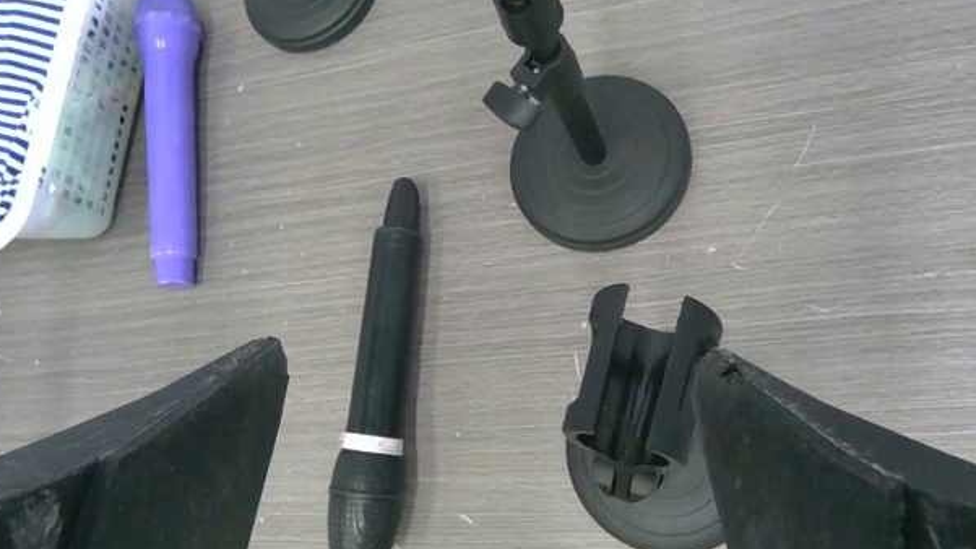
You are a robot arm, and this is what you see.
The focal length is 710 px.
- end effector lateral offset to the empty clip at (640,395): Right 1.8 inches
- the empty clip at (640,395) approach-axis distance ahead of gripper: 1.1 inches
